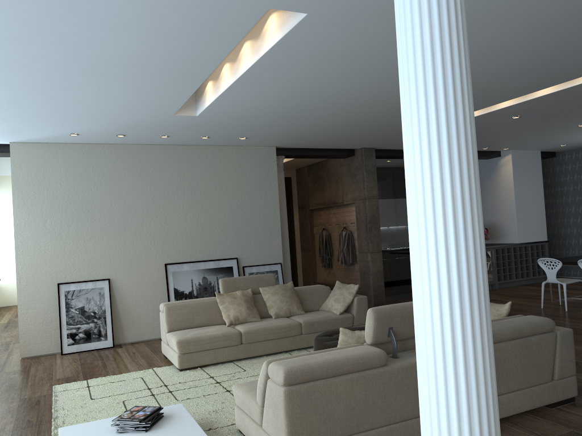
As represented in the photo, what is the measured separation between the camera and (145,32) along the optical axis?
360cm

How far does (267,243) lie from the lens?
28.0 ft

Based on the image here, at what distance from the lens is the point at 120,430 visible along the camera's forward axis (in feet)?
11.5

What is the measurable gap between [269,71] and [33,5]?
2.09 m

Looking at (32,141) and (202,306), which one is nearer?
(202,306)

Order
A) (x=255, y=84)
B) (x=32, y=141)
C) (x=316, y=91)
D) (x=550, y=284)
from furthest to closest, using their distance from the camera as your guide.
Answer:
(x=550, y=284) → (x=32, y=141) → (x=316, y=91) → (x=255, y=84)

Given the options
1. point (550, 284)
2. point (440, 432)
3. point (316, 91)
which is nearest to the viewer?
point (440, 432)

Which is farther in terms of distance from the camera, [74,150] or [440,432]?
[74,150]

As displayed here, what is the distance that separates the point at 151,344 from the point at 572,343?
17.9ft

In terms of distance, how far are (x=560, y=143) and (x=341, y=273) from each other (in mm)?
5385

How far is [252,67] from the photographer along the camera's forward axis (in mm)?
4501

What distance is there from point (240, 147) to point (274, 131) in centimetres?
114

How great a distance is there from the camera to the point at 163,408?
12.4 feet

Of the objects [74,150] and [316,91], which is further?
[74,150]

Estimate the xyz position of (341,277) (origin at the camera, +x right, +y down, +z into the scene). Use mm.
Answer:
(1067, 1258, 10575)

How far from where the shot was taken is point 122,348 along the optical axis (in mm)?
7147

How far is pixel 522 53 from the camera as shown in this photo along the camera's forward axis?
4.60m

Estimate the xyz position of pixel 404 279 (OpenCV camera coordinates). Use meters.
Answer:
(2.82, 1.51, 12.48)

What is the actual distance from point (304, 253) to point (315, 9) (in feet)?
28.7

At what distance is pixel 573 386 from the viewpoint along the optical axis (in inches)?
158

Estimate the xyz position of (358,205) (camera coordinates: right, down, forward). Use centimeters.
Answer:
(129, -23, 968)

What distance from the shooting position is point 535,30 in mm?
4056

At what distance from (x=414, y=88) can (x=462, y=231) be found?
34 cm
